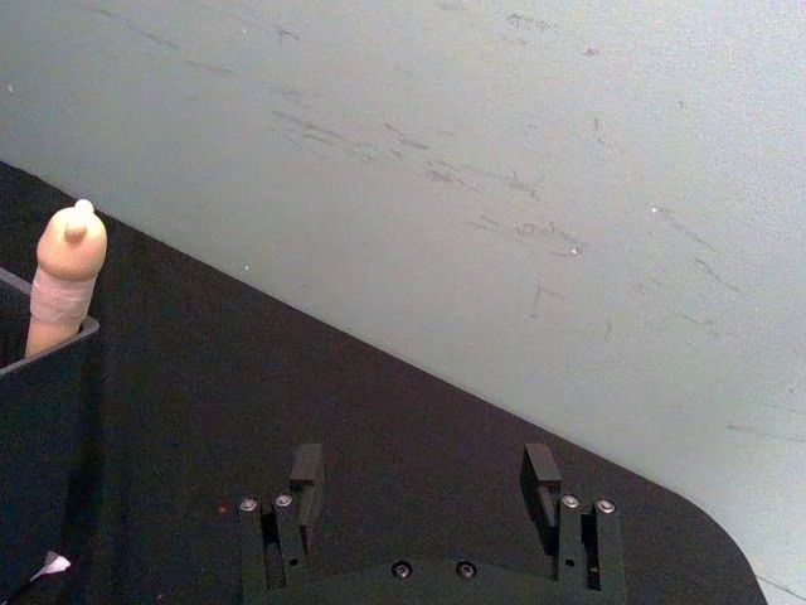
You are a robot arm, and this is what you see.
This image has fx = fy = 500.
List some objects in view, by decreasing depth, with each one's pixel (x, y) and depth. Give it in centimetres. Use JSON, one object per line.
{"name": "black plastic bin", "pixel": [40, 395], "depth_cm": 15.4}
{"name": "beige rubber doll", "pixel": [71, 250], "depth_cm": 14.0}

